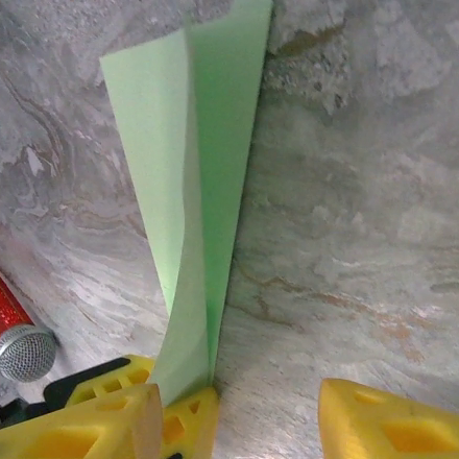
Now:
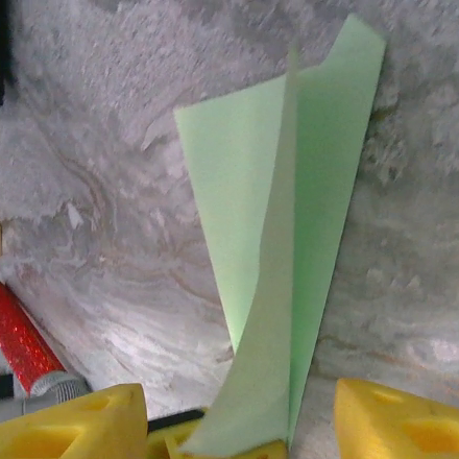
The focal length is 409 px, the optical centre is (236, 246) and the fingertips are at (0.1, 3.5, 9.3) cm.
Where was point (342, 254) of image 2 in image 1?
[288, 192]
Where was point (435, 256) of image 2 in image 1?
[377, 189]
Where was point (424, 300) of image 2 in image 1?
[366, 238]
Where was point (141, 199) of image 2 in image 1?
[97, 140]
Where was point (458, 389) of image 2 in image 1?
[396, 328]
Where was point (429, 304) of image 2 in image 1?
[371, 241]
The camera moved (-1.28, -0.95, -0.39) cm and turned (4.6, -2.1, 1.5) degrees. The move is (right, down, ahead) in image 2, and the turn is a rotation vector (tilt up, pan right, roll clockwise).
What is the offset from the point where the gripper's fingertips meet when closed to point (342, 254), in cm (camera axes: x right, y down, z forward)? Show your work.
In image 1: (288, 192)
Lens distortion: small
Corrected for the turn = (288, 192) rotated by (-4.6, 2.1, -1.5) degrees = (302, 223)
Shift in x = 302 - 342 = -40 px
Pixels from centre = 302 - 236 = 66 px
Depth = (focal length · move right - pixels from centre · move ahead) / shift = (409 · (-1.28) - 66 · (-0.39)) / (-40) = (-523.52 - (-25.74)) / (-40) = -497.78 / (-40) = 12.4 cm
Right of the camera = (x - centre x) · depth / focal length = (342 - 236) · 12.4 / 409 = 3.2 cm
Down from the camera = (y - centre y) · depth / focal length = (254 - 246) · 12.4 / 409 = 0.2 cm
Offset = (right, down, depth) - fingertips = (3.2, 0.2, 12.4) - (0.1, 3.5, 9.3) = (3.1, -3.3, 3.1) cm
Between the fingers? no
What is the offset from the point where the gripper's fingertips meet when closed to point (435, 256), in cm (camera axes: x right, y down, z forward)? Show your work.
In image 1: (377, 189)
Lens distortion: small
Corrected for the turn = (377, 189) rotated by (-4.6, 2.1, -1.5) degrees = (392, 218)
Shift in x = 392 - 435 = -43 px
Pixels from centre = 392 - 236 = 156 px
Depth = (focal length · move right - pixels from centre · move ahead) / shift = (409 · (-1.28) - 156 · (-0.39)) / (-43) = (-523.52 - (-60.84)) / (-43) = -462.68 / (-43) = 10.8 cm
Right of the camera = (x - centre x) · depth / focal length = (435 - 236) · 10.8 / 409 = 5.3 cm
Down from the camera = (y - centre y) · depth / focal length = (256 - 246) · 10.8 / 409 = 0.3 cm
Offset = (right, down, depth) - fingertips = (5.3, 0.3, 10.8) - (0.1, 3.5, 9.3) = (5.2, -3.2, 1.5) cm
Between the fingers? no
